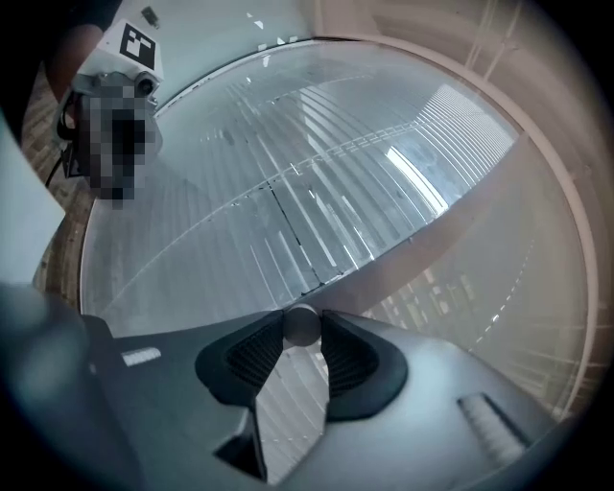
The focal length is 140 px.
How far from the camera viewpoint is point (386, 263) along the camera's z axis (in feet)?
0.361

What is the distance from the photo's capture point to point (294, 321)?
0.326ft

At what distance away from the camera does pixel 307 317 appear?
9.9cm

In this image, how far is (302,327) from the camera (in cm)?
9.9

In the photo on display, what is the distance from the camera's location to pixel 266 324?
77 millimetres
